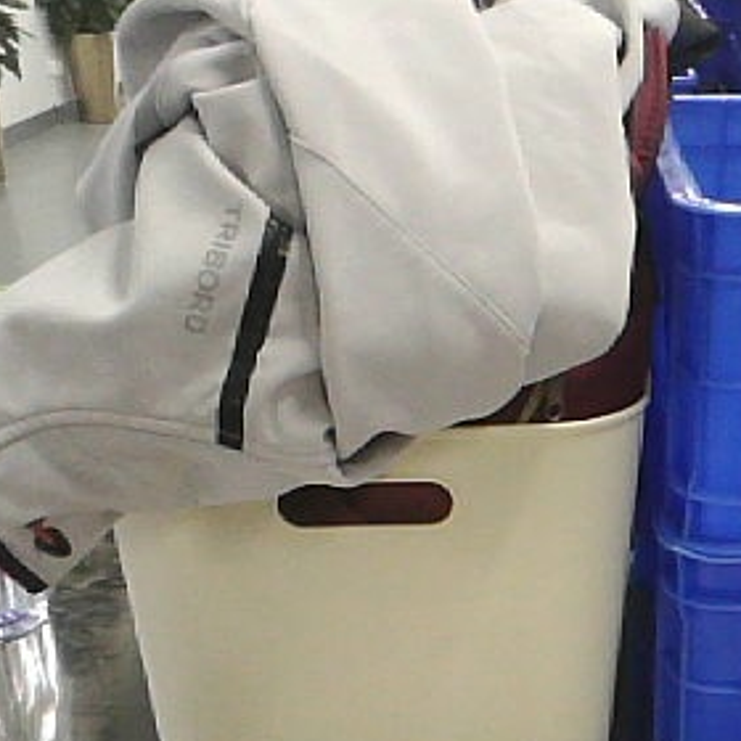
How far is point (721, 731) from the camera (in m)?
0.65
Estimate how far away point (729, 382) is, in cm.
57.0
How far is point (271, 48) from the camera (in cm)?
45.7
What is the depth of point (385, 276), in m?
0.45
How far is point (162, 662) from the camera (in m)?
0.62
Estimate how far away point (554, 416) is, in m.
0.57
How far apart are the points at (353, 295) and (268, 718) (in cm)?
25.1
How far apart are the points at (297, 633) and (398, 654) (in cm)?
4.8
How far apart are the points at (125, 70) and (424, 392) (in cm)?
21.7
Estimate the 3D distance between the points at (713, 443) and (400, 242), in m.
0.19
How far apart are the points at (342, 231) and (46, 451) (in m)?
0.14
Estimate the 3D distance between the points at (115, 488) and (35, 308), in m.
0.07
